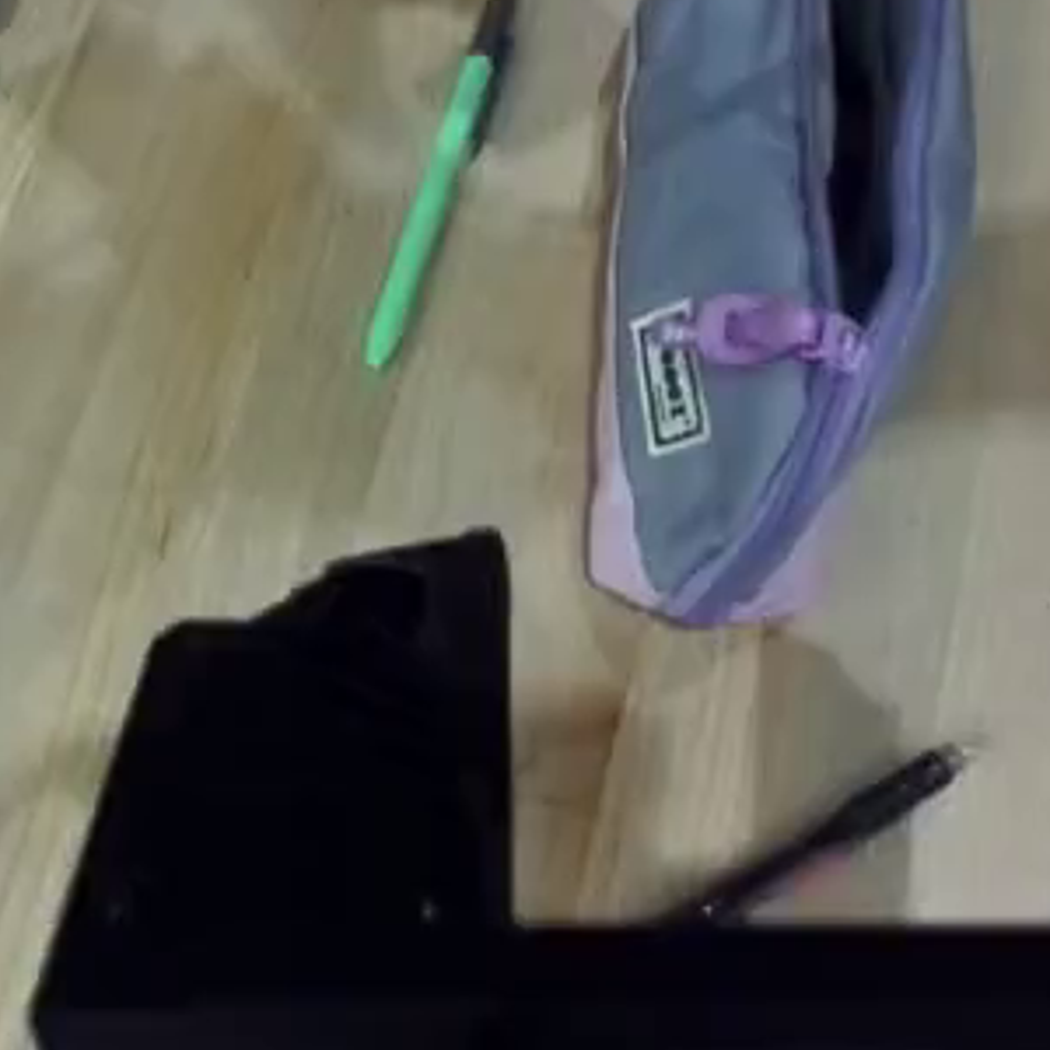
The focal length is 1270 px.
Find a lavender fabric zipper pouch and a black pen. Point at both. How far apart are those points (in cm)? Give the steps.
Lavender fabric zipper pouch: pixel (799, 89), depth ≈ 33.8 cm
Black pen: pixel (922, 778), depth ≈ 36.9 cm
Difference in the image plane ≈ 19.5 cm
Depth difference = 36.9 − 33.8 = 3.1 cm
Distance = √(difference in the image plane² + depth difference²) = √(19.5² + 3.1²) = 19.7 cm
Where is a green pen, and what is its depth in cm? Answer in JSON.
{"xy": [463, 127], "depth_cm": 41.6}
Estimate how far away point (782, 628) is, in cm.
38.5
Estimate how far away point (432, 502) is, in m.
0.39
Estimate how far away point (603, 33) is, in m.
0.43
